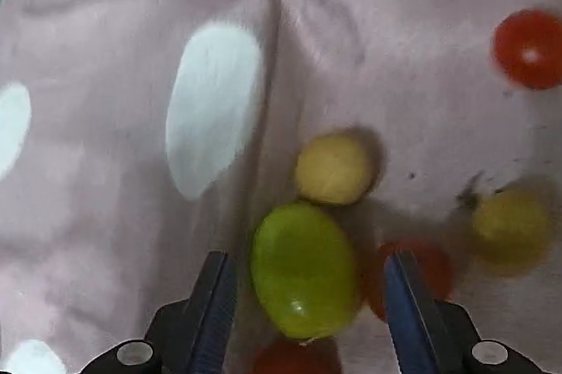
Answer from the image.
Q: Which way in the image should the green fruit seen at (304, 272) be dragged so it ends up nearer the red tomato seen at (532, 44), right or left?
A: left
B: right
A: B
Q: If you kept only the pixel columns with index above width / 2, would the red tomato seen at (532, 44) still be visible?
A: yes
B: no
A: A
